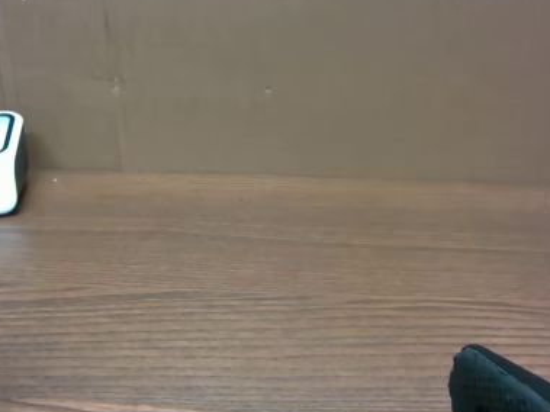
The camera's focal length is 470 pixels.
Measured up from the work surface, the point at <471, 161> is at 0.027 m.
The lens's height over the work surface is 0.254 m.
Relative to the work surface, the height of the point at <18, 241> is 0.000 m.
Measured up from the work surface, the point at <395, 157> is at 0.029 m.
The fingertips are 0.181 m off the work surface.
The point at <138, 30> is 0.182 m above the work surface.
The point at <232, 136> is 0.052 m above the work surface.
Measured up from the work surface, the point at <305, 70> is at 0.139 m.
